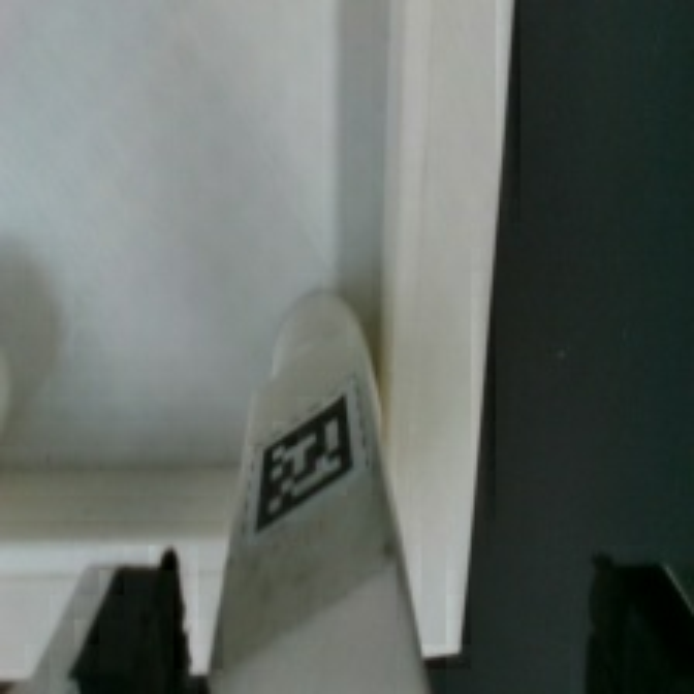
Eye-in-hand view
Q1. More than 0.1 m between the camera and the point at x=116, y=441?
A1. yes

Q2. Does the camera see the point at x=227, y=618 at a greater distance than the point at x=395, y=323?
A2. no

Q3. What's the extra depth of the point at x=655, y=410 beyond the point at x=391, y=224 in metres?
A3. approx. 0.038 m

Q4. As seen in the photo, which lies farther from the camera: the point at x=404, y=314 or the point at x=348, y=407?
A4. the point at x=404, y=314

